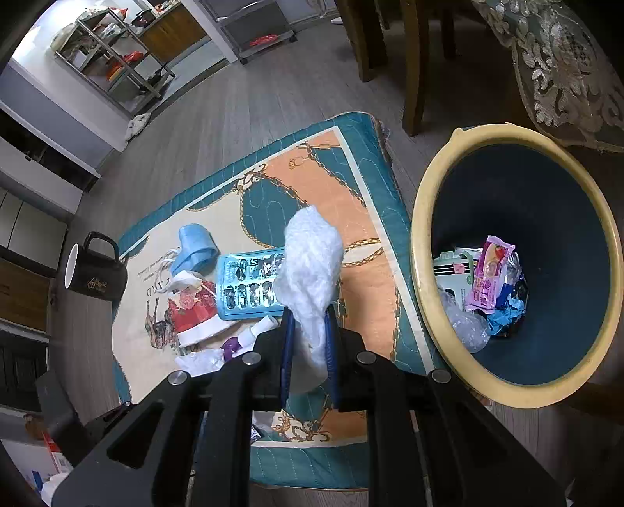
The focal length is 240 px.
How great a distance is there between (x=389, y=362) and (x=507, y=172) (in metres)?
0.27

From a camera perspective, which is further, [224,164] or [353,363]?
[224,164]

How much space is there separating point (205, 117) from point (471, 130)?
3.511ft

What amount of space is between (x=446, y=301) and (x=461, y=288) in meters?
0.03

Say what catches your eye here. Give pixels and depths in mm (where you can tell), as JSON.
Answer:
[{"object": "patterned mat", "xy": [351, 250], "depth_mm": 214}, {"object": "white tissue wad", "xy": [312, 254], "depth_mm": 113}, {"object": "yellow-rimmed bin", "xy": [419, 250], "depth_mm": 160}, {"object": "black mug", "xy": [94, 273]}, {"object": "blue tray", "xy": [254, 285], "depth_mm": 223}]

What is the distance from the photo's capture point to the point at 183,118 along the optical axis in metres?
0.99

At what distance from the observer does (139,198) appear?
0.88m

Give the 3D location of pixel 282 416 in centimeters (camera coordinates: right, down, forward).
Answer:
(-2.4, 15.1, 18.8)

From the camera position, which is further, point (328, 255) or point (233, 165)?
point (233, 165)

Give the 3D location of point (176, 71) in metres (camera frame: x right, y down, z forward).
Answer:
(-1.430, -1.985, 1.712)

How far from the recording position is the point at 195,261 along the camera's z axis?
0.814ft

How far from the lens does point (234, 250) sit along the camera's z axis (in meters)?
0.27

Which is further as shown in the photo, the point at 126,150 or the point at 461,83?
the point at 126,150

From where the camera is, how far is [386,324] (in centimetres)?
18.3

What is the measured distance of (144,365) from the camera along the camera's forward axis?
0.885ft

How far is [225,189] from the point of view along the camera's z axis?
0.30m

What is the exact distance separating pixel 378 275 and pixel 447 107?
1.949 feet

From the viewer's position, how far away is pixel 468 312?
280mm
